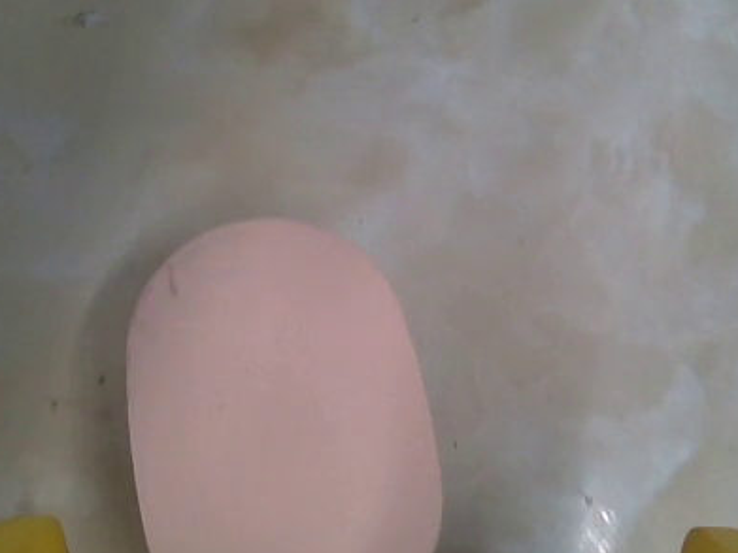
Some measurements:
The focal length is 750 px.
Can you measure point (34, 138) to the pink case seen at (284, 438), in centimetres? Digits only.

7.7

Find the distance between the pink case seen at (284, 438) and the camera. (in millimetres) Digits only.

97

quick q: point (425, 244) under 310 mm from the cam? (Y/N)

Y

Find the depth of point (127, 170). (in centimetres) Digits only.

13.5

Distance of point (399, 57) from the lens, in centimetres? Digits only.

15.4

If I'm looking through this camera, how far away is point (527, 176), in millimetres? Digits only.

148

